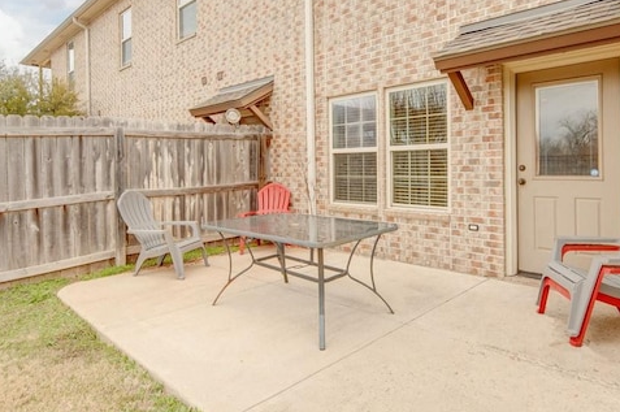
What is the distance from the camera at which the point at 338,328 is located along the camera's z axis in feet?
11.4

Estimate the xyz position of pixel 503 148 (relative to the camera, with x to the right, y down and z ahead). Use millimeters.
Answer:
(2189, -644, 4566)

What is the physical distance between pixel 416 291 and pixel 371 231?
131cm

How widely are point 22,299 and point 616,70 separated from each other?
645 cm

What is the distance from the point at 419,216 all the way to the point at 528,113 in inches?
70.4

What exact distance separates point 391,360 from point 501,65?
11.4ft

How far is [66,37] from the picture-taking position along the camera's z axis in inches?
622

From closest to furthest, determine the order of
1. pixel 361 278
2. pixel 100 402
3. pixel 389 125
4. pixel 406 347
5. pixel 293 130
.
pixel 100 402 → pixel 406 347 → pixel 361 278 → pixel 389 125 → pixel 293 130

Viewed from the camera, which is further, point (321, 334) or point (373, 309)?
point (373, 309)

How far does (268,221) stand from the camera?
426cm

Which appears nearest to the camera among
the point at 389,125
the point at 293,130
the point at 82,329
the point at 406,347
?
the point at 406,347

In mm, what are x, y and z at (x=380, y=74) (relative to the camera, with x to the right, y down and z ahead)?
(983, -1816, 5718)

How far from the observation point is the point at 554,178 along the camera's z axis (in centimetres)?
439

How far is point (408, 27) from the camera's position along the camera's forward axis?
17.6ft

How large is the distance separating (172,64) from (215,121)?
9.62ft

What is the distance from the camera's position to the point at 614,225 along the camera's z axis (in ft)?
13.0

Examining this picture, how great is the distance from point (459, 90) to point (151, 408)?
4.15 meters

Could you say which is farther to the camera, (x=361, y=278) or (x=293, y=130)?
(x=293, y=130)

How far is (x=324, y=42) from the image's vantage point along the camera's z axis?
6.50 meters

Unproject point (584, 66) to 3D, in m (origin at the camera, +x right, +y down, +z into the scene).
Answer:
(2.82, -1.43, 4.09)

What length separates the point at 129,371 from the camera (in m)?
2.90

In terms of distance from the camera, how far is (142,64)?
1161 centimetres

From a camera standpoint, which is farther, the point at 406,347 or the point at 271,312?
the point at 271,312
